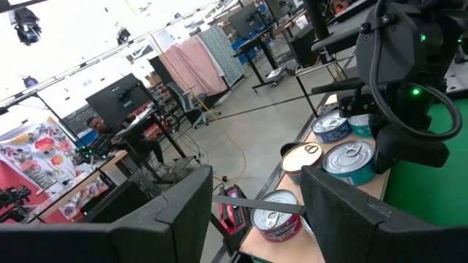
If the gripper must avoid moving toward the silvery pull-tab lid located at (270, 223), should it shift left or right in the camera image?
Left.
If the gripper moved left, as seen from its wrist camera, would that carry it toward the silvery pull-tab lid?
No.
